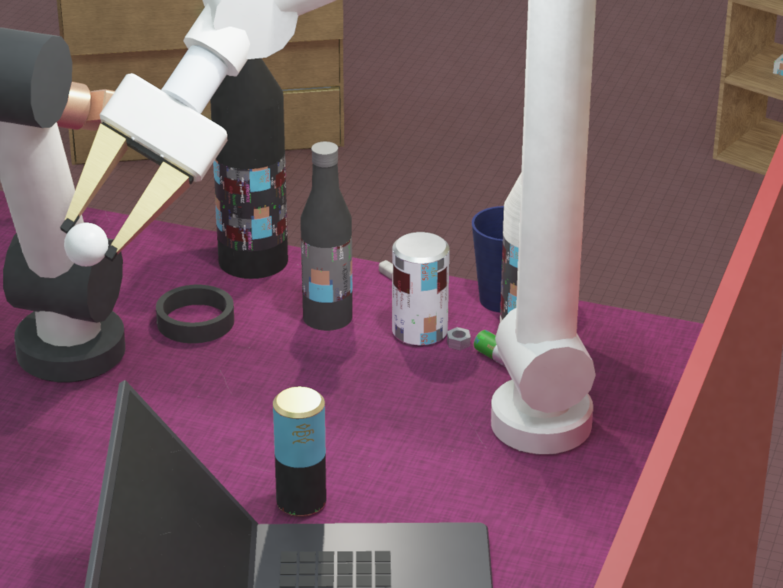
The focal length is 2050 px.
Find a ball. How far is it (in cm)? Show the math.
Position in the image: (86, 244)
Edge pixels: (64, 244), (107, 244)
Apparent span = 107 - 64 = 43 px
Physical span ≈ 4.2 cm
Depth = focal length × physical span / apparent span = 2050 × 4.2 / 43 = 200.2 cm
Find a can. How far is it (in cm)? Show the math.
Position in the image: (300, 451)
Edge pixels: (298, 387), (301, 516)
Apparent span = √((301 - 298)² + (516 - 387)²) = 129 px
Physical span ≈ 14.0 cm
Depth = focal length × physical span / apparent span = 2050 × 14.0 / 129 = 222.5 cm
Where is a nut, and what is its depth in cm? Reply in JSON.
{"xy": [459, 338], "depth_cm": 241.1}
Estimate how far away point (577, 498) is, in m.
2.179
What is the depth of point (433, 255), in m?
2.362
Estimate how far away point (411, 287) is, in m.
2.375
